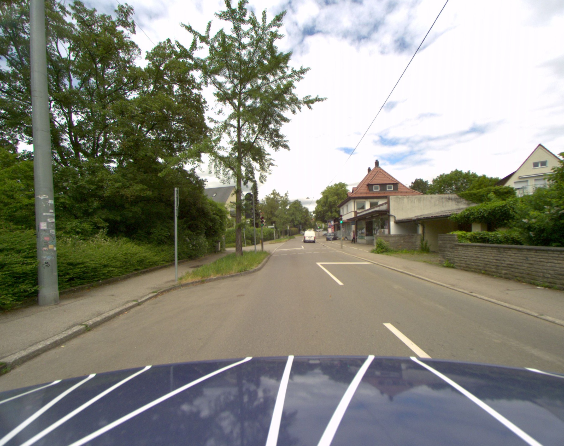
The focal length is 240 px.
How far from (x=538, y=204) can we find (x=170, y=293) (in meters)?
11.5

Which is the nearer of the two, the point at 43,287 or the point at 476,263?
the point at 43,287

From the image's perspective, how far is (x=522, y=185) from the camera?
30.3 meters

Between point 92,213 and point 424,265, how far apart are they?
1410 centimetres

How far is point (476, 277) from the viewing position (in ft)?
24.0

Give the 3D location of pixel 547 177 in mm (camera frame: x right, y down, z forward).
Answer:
(7754, -1309, 6684)

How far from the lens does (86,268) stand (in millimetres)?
6814

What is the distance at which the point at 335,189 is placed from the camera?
55.8 m

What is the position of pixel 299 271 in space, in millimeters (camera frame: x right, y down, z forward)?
(781, 2152, 10404)

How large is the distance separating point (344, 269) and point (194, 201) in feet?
31.3

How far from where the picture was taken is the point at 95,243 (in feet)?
30.9

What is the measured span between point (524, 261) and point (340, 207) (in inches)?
1615

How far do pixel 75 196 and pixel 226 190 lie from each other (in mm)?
44340

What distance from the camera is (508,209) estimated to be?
925 cm

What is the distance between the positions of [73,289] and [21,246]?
164 centimetres

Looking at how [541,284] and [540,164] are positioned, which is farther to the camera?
[540,164]

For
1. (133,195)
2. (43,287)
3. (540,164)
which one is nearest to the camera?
(43,287)

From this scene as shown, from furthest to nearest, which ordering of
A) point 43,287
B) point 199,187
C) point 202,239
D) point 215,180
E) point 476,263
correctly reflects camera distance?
point 202,239
point 199,187
point 215,180
point 476,263
point 43,287

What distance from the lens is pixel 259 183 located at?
42.2ft

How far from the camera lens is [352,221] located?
33.2m

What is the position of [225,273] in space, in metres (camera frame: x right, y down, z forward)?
(-2.12, 1.93, 9.03)

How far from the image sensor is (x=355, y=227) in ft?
116

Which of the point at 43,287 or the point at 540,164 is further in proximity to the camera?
the point at 540,164
